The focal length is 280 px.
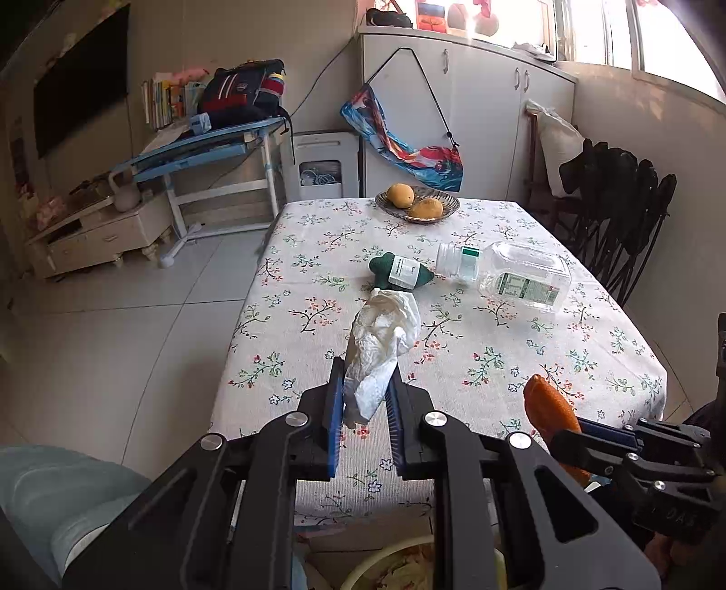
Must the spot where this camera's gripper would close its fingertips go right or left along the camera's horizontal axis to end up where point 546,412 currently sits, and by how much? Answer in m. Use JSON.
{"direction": "right", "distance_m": 0.099}

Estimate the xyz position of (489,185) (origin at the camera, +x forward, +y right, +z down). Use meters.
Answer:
(1.284, 0.676, -0.576)

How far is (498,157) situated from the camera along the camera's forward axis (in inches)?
46.56

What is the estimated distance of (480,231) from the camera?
0.43m

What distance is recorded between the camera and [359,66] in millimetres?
1026

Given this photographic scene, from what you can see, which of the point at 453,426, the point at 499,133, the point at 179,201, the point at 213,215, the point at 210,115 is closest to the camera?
the point at 453,426

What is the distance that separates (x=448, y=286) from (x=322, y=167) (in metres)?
1.08

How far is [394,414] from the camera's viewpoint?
0.268ft

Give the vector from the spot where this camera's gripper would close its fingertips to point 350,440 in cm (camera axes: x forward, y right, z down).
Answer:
(4.9, -0.8, 6.8)

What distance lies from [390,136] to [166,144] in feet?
3.10

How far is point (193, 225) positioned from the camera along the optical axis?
1414 mm

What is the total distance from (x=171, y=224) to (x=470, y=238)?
158.7 cm

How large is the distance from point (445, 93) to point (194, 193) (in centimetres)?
132.6

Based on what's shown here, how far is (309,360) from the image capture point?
0.778 ft

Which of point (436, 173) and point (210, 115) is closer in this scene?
point (210, 115)

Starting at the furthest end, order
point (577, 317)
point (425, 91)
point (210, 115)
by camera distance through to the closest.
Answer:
point (425, 91) > point (210, 115) > point (577, 317)

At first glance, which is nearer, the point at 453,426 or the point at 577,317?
the point at 453,426

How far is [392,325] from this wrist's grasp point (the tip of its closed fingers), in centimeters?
3.2

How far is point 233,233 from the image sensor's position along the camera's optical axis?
4.491ft

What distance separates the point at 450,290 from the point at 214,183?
1481 mm

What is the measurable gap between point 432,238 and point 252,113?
86.5 centimetres

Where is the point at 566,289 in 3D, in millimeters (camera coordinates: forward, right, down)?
(245, 224, -6)

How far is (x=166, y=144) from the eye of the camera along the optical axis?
78.2cm

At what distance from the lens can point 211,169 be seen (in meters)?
1.26

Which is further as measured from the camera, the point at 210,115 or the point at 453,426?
the point at 210,115

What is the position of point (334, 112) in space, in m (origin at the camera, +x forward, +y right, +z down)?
(1.193, -0.135, -0.917)

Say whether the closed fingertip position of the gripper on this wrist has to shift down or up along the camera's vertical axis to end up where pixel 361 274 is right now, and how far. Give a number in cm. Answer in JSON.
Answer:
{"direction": "up", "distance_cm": 5.9}
